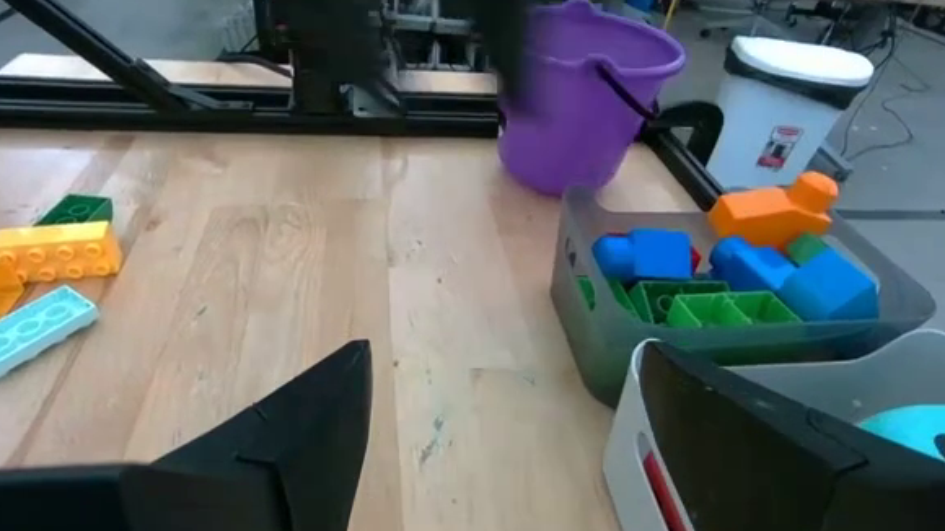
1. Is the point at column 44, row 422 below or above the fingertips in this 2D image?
Below
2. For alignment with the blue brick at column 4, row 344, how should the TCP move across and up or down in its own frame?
27.0 centimeters to the left, 8.7 centimeters down
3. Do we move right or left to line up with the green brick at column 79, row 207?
Left
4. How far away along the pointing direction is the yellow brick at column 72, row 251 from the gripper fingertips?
22.4 centimeters
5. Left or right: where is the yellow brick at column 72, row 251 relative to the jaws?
Left
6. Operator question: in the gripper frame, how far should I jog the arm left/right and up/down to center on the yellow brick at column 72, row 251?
26.0 centimeters to the left, 5.0 centimeters down
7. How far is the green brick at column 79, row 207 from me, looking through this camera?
38.4 centimeters
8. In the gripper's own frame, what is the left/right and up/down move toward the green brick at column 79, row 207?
29.0 centimeters to the left, 3.4 centimeters down
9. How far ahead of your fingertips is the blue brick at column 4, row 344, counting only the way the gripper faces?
16.8 centimeters
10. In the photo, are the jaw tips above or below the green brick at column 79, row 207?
Below
